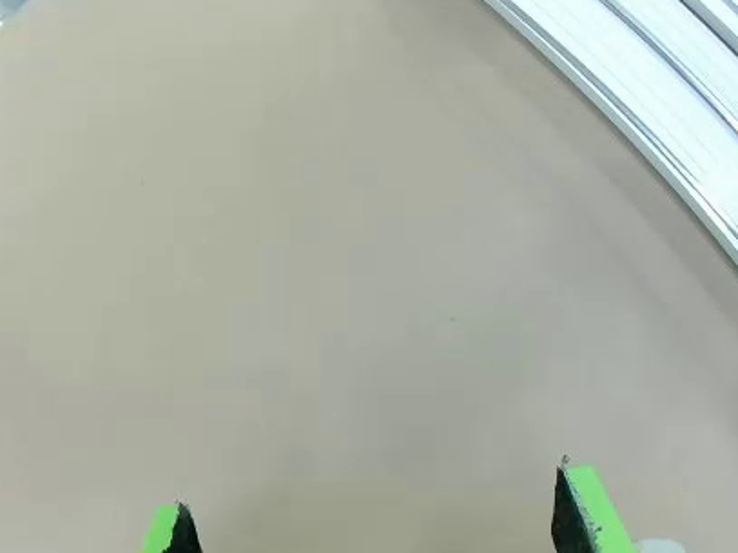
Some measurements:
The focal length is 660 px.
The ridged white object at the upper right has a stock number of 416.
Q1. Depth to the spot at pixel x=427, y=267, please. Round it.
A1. 10 in.

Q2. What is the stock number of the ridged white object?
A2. 416

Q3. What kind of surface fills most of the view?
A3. A plain beige-grey surface

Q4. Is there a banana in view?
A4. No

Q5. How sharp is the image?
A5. It is rather soft, with little fine detail and some blocky compression.

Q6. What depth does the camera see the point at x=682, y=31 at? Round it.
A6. 10 in.

